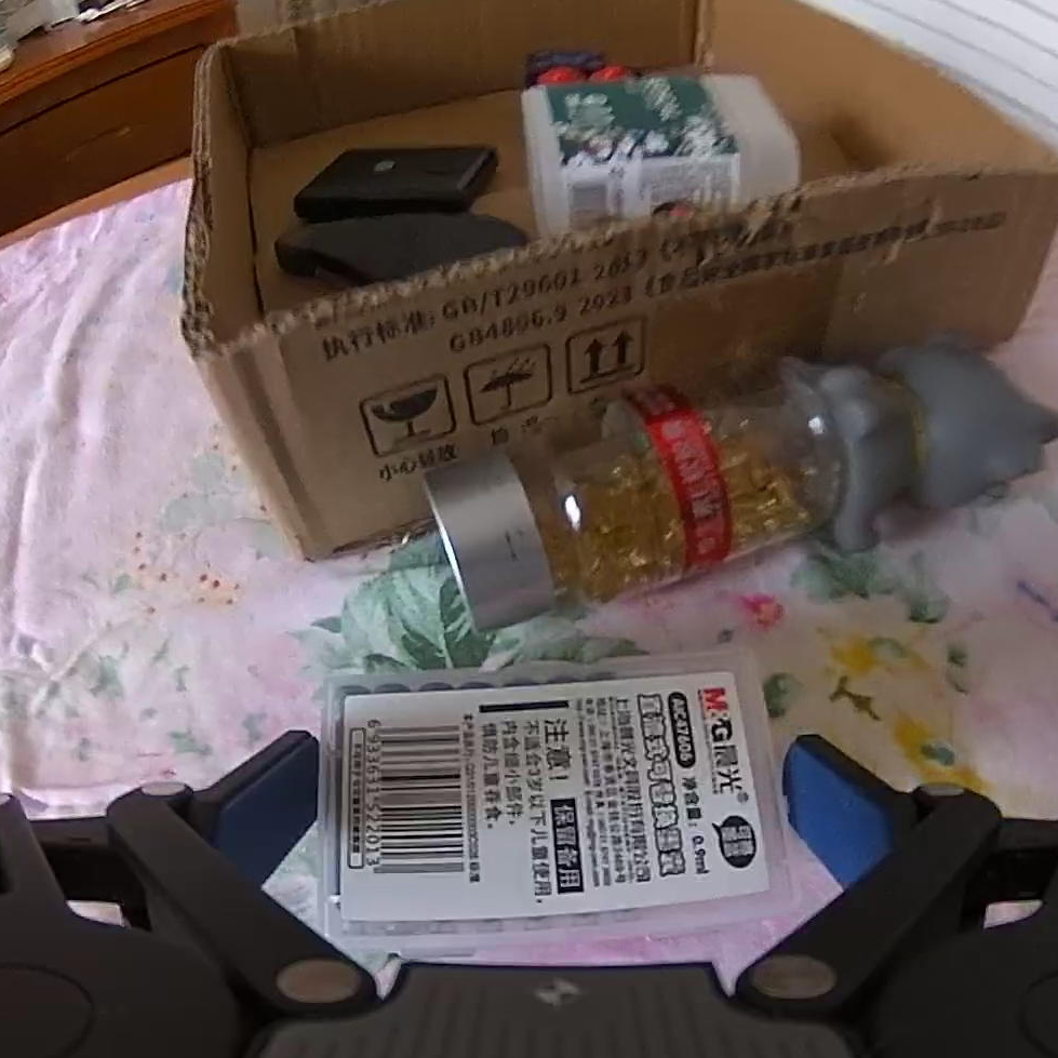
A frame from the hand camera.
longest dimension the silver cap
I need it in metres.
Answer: 0.037
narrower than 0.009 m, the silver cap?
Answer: No.
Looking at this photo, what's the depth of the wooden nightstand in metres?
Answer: 0.794
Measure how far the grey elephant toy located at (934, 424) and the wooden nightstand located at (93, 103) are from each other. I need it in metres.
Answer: 1.072
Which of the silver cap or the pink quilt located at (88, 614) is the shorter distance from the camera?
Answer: silver cap
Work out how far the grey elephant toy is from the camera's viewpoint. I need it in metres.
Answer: 0.183
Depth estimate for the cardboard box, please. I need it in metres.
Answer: 0.184
